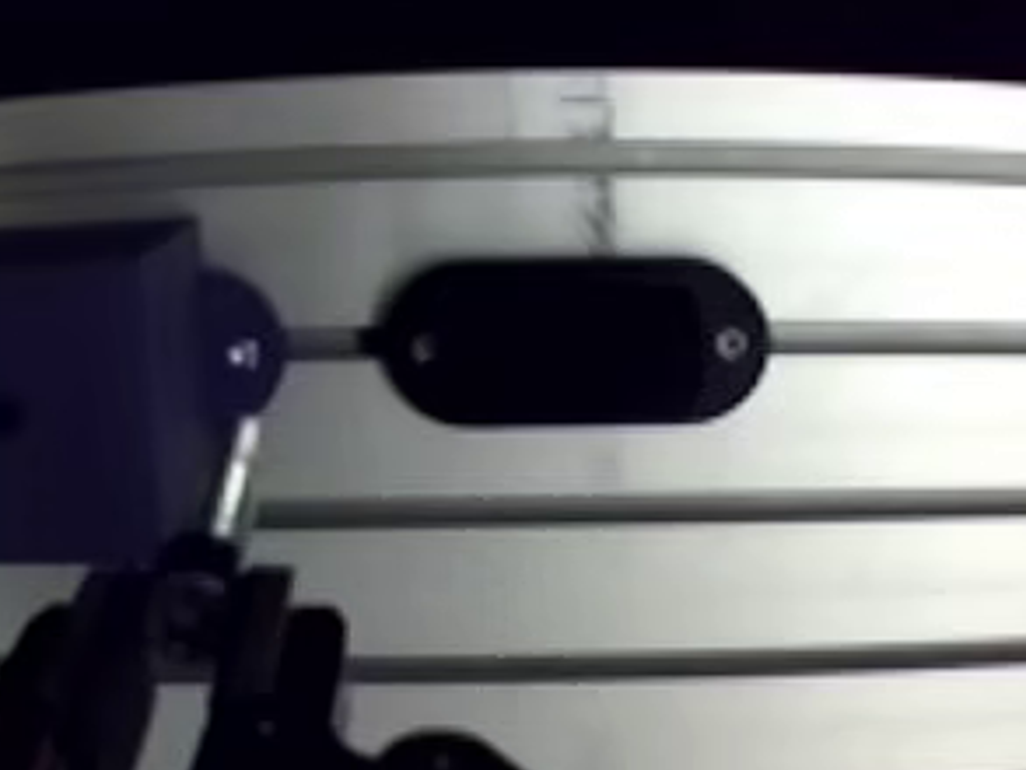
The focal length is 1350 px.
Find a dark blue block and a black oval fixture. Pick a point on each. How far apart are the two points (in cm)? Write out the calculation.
Dark blue block: at (43, 428), depth ≈ 30.7 cm
Black oval fixture: at (527, 344), depth ≈ 35.4 cm
Offset in the image plane ≈ 11.9 cm
Depth offset = 35.4 − 30.7 = 4.7 cm
Distance = √(offset in the image plane² + depth offset²) = √(11.9² + 4.7²) = 12.8 cm
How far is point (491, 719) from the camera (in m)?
0.41
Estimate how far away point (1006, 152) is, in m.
0.34
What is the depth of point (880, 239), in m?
0.35
